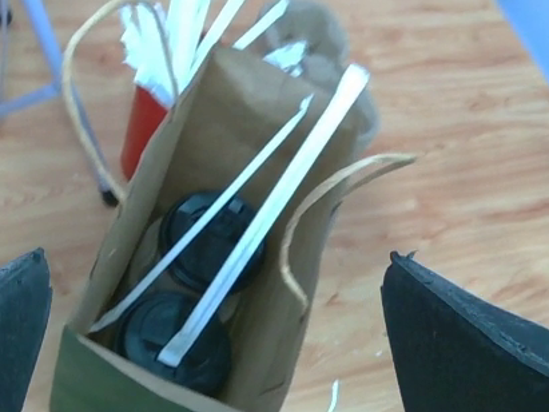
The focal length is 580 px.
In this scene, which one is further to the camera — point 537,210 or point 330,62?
point 537,210

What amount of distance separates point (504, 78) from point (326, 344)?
1.787 ft

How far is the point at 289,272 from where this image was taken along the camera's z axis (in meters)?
0.324

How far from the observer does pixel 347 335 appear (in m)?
0.615

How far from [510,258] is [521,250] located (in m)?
0.024

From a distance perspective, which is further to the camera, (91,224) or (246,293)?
(91,224)

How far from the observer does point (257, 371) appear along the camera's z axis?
1.146ft

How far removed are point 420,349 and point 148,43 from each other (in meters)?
0.391

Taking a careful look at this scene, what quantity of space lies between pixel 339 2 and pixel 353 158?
537mm

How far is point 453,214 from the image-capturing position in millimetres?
744

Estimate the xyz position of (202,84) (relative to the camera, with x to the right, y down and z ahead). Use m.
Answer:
(-0.051, -0.085, 0.404)

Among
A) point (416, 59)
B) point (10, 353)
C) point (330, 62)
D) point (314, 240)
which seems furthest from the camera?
point (416, 59)

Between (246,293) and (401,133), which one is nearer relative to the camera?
(246,293)

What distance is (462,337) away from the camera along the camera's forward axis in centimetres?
10.5

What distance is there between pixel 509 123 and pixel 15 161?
67.3 cm

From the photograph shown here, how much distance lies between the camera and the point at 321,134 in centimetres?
38.6

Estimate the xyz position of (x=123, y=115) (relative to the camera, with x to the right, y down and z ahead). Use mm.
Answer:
(-174, -103, 650)

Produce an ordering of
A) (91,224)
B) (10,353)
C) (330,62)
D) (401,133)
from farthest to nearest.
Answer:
(401,133) → (330,62) → (91,224) → (10,353)

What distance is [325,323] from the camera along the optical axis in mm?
613

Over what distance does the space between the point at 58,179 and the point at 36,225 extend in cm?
5.6

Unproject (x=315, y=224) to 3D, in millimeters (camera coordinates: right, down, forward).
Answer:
(23, 10, 331)

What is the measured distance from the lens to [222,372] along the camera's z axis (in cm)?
41.3

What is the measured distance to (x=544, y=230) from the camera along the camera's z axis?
78.3 centimetres
